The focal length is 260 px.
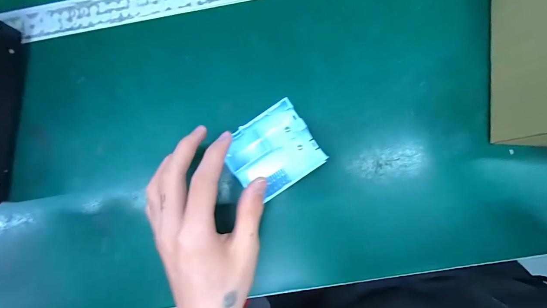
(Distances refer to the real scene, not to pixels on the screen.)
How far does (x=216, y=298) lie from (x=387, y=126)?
0.227 m

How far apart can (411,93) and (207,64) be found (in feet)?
0.690

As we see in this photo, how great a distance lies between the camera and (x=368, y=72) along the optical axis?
10.54 inches

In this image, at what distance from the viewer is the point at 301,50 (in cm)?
27.2

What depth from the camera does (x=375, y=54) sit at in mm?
266

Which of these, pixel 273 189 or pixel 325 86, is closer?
pixel 273 189

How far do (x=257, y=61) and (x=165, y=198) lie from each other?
0.163 m

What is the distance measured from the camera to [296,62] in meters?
0.272

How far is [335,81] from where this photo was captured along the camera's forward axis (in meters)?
0.274

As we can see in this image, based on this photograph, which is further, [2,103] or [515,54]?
[2,103]

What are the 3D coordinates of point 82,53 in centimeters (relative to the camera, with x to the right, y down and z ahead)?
(-20.6, -10.8, 28.0)

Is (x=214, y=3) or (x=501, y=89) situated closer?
(x=501, y=89)

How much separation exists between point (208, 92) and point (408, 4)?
0.744 feet

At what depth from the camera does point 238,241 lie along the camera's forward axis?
0.205m

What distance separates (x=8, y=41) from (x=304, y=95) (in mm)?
303

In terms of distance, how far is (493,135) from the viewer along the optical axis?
0.243 m

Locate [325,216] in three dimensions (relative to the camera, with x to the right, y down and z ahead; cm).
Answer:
(6.0, 7.1, 29.5)

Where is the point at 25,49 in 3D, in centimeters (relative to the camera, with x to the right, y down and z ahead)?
(-26.4, -11.1, 27.7)

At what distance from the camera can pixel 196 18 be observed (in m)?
0.276

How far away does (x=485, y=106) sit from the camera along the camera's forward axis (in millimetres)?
248

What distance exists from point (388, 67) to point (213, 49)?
0.180 meters
